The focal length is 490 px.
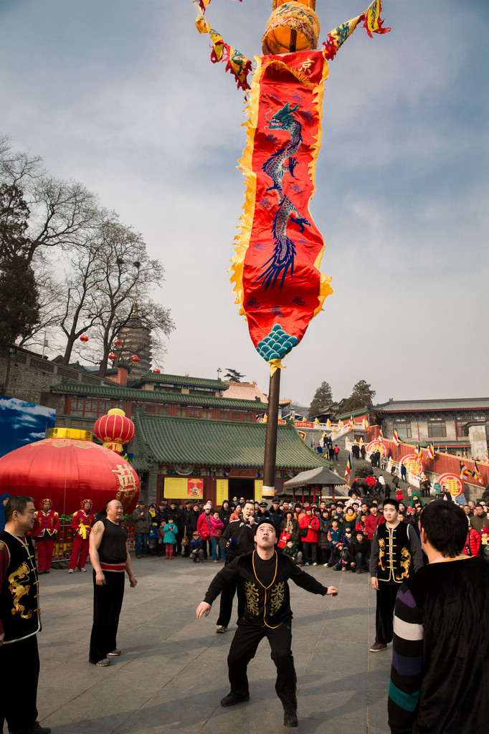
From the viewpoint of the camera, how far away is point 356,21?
9.54 metres

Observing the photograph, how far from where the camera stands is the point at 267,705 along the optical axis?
12.7 feet

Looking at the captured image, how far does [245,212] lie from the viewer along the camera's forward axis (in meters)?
9.23

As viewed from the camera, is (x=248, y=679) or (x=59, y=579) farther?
(x=59, y=579)

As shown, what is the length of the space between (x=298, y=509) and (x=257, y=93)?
9.97 m

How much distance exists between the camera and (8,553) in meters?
3.36

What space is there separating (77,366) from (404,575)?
33716 millimetres

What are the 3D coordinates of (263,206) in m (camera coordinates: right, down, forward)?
(0.36, -3.01, 9.16)

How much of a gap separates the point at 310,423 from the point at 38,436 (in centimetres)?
3040

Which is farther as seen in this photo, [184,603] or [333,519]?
[333,519]

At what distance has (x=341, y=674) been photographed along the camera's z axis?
14.9ft

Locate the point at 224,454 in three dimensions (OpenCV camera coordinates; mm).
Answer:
(-902, 3847, 21641)

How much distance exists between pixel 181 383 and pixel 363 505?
25.9 meters

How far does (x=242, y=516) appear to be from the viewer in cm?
775

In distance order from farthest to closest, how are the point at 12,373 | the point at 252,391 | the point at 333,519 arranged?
1. the point at 252,391
2. the point at 12,373
3. the point at 333,519

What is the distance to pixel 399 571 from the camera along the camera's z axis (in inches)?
208

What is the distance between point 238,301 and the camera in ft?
29.3

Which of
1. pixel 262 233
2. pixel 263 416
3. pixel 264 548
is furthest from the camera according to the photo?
pixel 263 416

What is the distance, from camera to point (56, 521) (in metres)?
10.4

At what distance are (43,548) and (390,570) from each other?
25.5 ft

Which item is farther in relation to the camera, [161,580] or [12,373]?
[12,373]

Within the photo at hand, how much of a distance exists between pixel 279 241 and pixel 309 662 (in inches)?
259

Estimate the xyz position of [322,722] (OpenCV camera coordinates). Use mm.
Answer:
(571, 2607, 3596)
